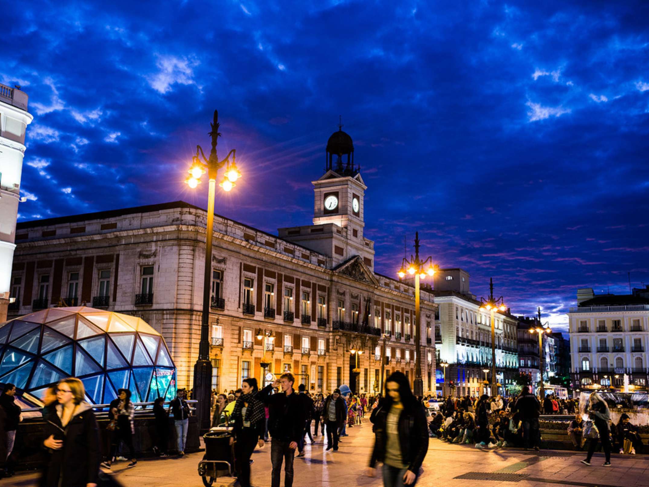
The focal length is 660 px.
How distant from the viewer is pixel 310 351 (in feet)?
173

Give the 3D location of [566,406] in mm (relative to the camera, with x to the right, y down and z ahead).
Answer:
(14691, 9891, 40580)

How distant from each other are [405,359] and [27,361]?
5618 cm

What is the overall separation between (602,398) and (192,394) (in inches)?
649

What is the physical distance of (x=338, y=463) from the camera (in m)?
15.9

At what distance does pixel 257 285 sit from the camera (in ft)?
153

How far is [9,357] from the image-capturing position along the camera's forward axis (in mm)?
17663

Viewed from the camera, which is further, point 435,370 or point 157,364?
point 435,370

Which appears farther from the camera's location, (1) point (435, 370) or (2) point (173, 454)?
(1) point (435, 370)

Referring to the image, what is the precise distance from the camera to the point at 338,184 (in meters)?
61.8

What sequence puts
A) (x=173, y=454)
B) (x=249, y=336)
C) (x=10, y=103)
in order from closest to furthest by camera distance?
1. (x=173, y=454)
2. (x=10, y=103)
3. (x=249, y=336)

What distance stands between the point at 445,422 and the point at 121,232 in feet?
85.8

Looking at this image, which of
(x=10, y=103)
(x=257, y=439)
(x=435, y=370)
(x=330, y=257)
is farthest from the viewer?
(x=435, y=370)

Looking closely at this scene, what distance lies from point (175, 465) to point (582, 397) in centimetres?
2089

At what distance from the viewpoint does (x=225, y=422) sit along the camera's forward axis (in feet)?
44.5

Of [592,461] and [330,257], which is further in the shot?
[330,257]

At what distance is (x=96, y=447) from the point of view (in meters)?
6.86

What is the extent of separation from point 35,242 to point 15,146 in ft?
33.4

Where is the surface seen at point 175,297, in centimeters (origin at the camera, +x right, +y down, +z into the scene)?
(-898, 326, 3984)

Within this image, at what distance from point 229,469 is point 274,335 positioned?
3702cm

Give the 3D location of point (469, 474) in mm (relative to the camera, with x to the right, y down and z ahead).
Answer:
(3053, 4865, 14039)

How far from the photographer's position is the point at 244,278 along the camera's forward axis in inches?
1781

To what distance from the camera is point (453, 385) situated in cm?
7986
